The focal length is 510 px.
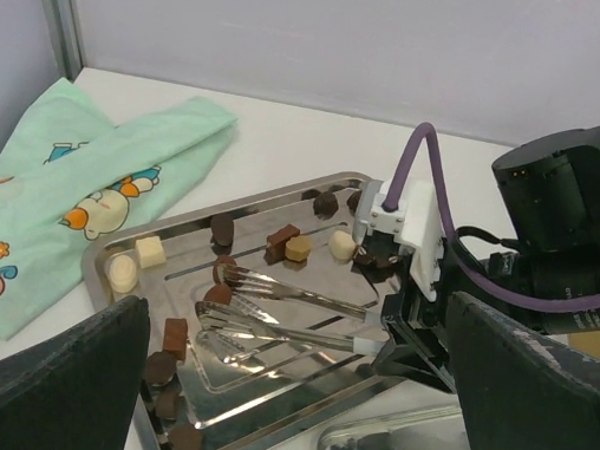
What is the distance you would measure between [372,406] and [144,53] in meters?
0.550

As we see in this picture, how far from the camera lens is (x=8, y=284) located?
0.440 m

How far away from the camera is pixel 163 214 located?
554mm

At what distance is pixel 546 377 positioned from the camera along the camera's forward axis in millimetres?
87

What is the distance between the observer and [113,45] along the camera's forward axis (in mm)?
702

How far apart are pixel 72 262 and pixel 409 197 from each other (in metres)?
0.331

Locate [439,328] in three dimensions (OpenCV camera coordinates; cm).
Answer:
(9.1, 6.8, 33.1)

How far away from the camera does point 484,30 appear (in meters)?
0.648

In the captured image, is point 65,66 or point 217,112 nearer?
point 217,112

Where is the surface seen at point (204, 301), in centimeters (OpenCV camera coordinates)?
(-9.1, 7.3, 48.6)

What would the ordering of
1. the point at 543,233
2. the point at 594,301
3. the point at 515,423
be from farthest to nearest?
the point at 543,233
the point at 594,301
the point at 515,423

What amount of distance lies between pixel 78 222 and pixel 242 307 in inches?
6.96

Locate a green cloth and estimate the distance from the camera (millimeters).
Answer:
[54, 203], 495 millimeters

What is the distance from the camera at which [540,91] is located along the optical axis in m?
0.703

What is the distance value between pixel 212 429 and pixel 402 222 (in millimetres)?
240

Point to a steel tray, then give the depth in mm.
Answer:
[291, 380], 450 mm

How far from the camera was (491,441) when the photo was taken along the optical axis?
111 mm

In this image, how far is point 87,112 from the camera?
2.027 ft

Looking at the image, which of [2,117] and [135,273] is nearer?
[135,273]
